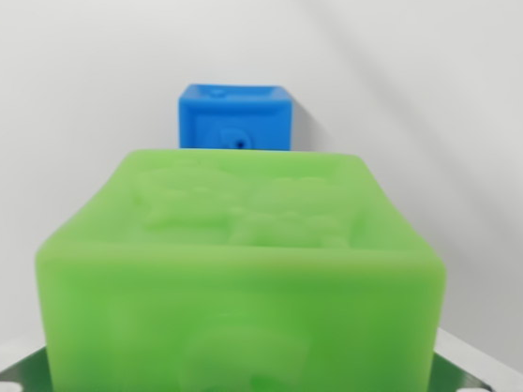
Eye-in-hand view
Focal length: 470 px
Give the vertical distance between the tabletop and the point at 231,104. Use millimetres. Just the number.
50
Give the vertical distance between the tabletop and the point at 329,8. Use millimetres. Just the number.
0
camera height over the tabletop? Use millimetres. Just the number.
271
